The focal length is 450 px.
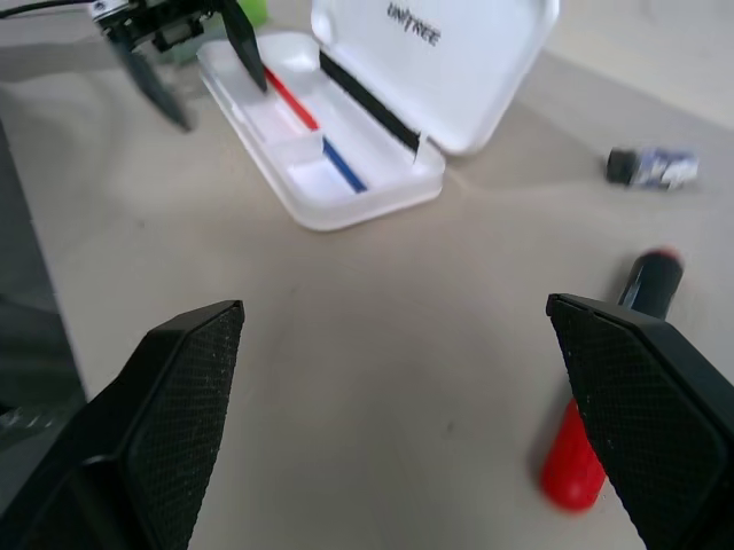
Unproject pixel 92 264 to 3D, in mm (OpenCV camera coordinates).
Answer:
(-127, -5, 211)

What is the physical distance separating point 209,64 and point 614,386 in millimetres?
323

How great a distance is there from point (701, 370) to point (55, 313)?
0.22 m

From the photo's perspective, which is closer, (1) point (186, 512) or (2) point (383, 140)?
(1) point (186, 512)

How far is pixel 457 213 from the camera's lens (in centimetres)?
23.7

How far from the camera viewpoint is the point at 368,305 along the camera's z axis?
0.645 feet

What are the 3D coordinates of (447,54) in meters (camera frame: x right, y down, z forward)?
(0.044, -0.112, 0.229)

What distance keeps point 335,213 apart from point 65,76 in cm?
24.9

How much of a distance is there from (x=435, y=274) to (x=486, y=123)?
3.24 inches

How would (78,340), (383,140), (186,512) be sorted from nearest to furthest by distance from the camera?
(186,512) → (78,340) → (383,140)

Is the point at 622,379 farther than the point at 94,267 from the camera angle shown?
No

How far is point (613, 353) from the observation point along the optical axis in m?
0.08

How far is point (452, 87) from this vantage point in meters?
0.23

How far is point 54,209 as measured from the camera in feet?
0.77

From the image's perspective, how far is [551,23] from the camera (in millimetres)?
189

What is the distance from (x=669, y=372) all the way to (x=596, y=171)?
0.23 metres

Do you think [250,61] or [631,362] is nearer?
[631,362]

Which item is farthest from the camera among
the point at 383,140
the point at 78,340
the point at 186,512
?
the point at 383,140

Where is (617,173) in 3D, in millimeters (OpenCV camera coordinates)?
(146, -57, 256)

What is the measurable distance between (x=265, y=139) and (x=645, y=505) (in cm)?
24.6

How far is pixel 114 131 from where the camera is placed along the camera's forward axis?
279 millimetres

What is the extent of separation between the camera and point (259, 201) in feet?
0.79

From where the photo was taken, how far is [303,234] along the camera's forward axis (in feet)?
0.74
